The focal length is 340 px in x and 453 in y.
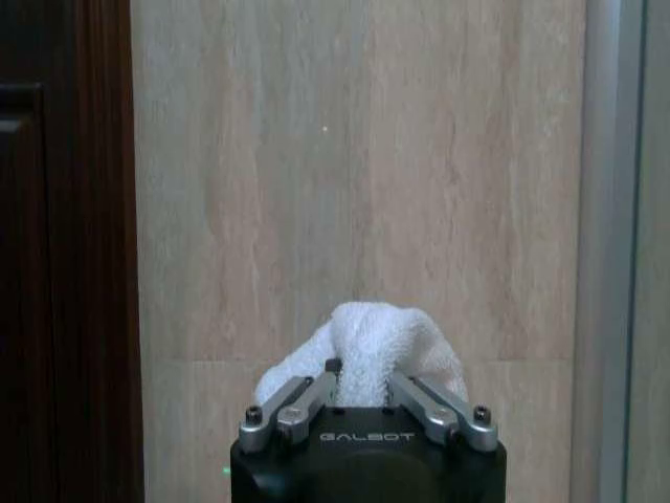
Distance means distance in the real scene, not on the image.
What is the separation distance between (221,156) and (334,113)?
0.139 meters

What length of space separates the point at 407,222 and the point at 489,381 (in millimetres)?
176

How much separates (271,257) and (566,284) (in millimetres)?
354

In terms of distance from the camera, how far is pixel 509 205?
15.91 inches

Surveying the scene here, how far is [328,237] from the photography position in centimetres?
40.8

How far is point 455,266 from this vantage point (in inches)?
16.04

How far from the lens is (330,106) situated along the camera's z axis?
0.401 metres

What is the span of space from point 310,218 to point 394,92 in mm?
148

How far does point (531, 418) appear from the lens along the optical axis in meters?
0.410

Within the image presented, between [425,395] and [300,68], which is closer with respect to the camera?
[425,395]

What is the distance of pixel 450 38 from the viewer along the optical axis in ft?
1.301

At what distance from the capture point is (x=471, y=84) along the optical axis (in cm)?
39.9

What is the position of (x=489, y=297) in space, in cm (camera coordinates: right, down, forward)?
(18.1, 3.7, 40.8)

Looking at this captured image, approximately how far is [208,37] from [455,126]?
0.301 m

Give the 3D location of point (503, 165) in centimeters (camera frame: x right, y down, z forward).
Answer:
(19.5, -8.1, 40.2)

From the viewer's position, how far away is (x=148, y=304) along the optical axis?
1.341 feet

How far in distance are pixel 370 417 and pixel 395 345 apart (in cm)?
4.2

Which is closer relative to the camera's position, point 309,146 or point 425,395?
point 425,395

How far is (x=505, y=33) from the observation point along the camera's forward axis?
396 mm

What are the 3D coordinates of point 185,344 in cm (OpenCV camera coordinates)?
(-18.7, 8.1, 41.2)

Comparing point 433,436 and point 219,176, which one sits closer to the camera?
point 433,436
